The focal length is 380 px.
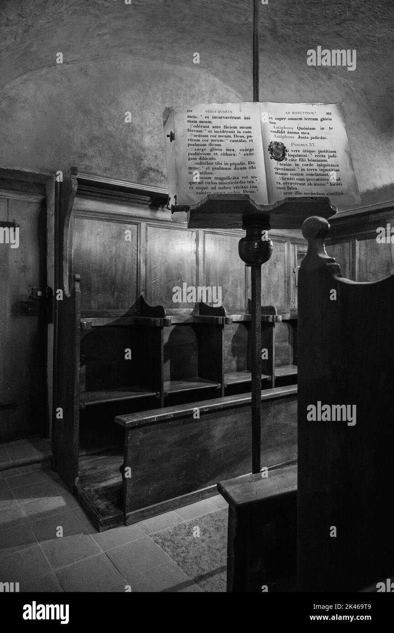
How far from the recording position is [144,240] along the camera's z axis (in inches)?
129

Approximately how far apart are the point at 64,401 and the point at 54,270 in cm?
105

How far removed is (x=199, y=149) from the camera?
1.37m

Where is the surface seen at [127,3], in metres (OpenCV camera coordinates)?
(-0.45, -2.04, 2.46)

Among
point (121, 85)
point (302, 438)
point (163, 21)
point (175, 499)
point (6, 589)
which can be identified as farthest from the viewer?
point (121, 85)

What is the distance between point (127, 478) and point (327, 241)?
123 inches

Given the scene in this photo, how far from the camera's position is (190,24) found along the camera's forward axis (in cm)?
275

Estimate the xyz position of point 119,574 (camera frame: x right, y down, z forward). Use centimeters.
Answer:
(-35, 116, 170)

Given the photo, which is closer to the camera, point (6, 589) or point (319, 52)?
point (6, 589)

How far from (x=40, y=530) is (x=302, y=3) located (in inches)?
140

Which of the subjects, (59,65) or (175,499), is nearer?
(175,499)

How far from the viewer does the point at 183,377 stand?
3.26 meters

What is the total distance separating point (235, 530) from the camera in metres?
1.17

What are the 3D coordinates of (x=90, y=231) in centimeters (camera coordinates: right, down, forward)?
(-85, -68, 302)

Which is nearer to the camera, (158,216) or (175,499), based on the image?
(175,499)

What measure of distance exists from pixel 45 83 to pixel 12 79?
266mm

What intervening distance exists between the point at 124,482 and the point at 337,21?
3.22 meters

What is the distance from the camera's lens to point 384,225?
11.5 feet

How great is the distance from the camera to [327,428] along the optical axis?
0.90 m

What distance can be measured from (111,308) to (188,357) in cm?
78

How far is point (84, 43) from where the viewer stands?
2793 mm

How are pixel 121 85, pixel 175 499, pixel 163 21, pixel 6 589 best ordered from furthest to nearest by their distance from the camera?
pixel 121 85, pixel 163 21, pixel 175 499, pixel 6 589

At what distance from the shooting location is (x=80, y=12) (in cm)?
239
